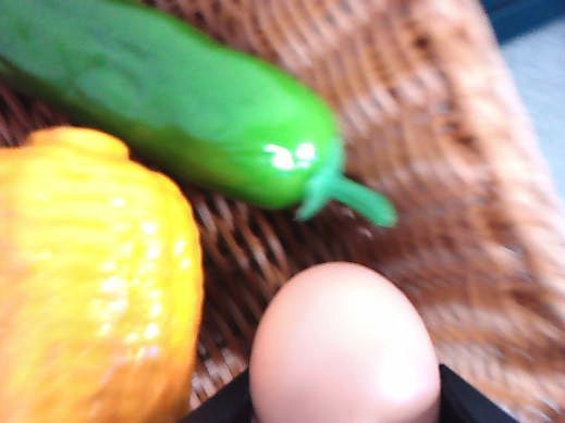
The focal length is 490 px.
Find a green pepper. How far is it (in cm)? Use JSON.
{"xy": [207, 111], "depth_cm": 10.4}
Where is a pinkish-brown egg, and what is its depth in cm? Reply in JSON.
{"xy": [345, 366], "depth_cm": 8.9}
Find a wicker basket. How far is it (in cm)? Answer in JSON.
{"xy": [481, 250], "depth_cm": 12.0}
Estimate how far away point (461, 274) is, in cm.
12.7
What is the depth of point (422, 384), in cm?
9.5
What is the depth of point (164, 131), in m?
0.105
